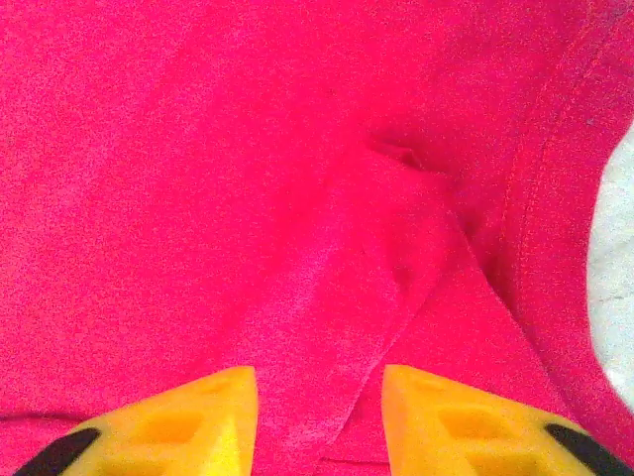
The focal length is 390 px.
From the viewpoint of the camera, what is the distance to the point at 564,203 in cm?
13.2

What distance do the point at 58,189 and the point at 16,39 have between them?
0.069m

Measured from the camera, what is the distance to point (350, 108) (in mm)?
149

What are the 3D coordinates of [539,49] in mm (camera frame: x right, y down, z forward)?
(74, -62, 125)

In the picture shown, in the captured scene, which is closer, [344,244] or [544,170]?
[544,170]

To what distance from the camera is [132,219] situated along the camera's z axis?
0.625 ft

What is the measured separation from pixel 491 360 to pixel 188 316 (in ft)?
0.461

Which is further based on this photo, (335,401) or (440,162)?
(335,401)

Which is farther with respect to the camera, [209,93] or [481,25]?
[209,93]

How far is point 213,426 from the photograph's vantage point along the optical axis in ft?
0.212

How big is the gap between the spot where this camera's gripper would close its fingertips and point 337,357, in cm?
8.0

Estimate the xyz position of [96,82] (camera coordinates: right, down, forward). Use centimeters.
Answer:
(-9.8, -7.1, 17.6)

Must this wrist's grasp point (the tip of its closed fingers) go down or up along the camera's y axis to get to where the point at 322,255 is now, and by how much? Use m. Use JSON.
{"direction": "up", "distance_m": 0.028}

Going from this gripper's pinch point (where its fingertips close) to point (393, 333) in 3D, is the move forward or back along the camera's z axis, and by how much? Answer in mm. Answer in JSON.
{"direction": "forward", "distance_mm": 68}

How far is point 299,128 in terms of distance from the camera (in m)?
0.157

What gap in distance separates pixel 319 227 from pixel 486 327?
0.077 metres

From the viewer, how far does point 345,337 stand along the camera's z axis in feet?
0.550

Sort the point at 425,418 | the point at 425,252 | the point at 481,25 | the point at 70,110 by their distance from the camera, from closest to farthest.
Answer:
1. the point at 425,418
2. the point at 481,25
3. the point at 425,252
4. the point at 70,110

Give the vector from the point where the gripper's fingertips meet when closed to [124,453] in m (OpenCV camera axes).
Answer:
(-0.030, -0.003, -0.035)

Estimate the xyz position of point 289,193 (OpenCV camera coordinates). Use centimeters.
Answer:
(-1.0, -1.9, 16.7)

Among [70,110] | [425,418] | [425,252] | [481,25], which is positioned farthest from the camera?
[70,110]

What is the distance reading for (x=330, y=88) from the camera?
0.148 m

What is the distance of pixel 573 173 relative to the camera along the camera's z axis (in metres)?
0.129

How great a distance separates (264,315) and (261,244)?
0.107 ft

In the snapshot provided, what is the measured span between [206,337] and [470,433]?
147mm

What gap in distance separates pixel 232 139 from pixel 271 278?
63 millimetres

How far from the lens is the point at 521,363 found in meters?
0.150
